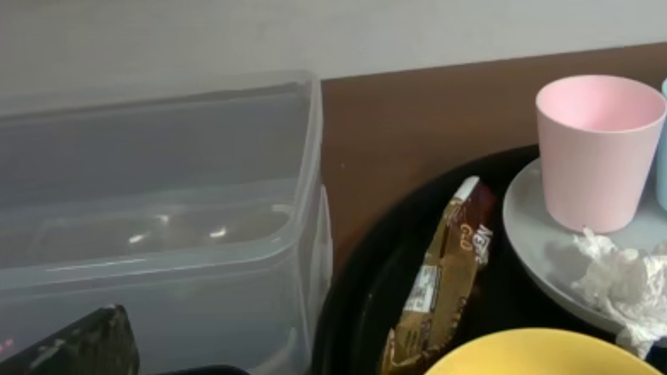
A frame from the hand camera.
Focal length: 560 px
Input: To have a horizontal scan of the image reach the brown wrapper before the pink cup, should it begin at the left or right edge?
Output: left
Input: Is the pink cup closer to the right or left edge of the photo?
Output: right
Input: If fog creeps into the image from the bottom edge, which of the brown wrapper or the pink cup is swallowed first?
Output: the brown wrapper
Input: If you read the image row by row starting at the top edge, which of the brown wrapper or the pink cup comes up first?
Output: the pink cup
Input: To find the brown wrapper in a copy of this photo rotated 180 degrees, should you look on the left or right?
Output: left
